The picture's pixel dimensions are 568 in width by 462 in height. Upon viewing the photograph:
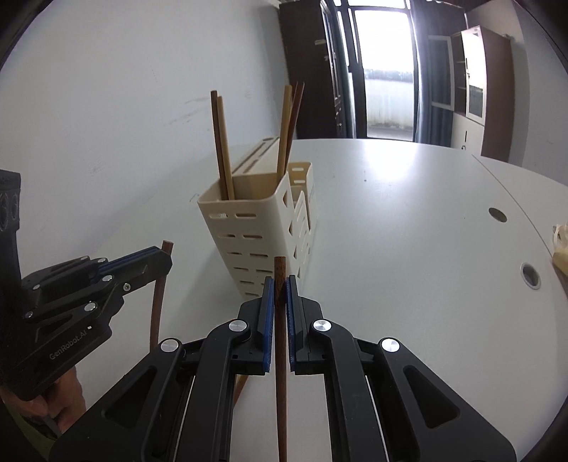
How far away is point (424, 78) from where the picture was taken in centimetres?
165.6

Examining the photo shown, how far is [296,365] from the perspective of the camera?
65mm

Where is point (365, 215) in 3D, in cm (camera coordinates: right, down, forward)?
(14.3, -3.1, 37.1)

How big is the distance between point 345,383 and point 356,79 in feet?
9.871

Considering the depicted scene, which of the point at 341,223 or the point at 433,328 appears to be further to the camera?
the point at 341,223

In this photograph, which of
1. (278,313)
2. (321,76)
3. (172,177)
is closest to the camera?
(278,313)

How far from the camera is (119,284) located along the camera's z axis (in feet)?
0.283

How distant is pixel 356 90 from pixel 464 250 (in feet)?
9.099

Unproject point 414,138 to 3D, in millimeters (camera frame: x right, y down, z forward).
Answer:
(1680, -1215, 2290)

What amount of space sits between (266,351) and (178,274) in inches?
11.94

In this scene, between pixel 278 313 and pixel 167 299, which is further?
pixel 167 299

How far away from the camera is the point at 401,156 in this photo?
569mm

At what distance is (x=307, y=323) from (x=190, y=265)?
0.986ft

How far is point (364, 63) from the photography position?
200.7 cm

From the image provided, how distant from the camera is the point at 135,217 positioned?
522 mm

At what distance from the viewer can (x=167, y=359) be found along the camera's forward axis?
0.056 meters

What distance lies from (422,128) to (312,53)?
5.198 ft

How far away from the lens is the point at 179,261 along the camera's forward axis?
0.345m

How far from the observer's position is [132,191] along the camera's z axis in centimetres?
59.3

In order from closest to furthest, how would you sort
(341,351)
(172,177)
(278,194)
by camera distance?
(341,351) < (278,194) < (172,177)

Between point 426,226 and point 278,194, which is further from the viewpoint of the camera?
point 426,226

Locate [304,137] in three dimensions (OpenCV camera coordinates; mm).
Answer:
(193, -934, 2007)

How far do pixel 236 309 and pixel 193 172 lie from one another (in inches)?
23.80
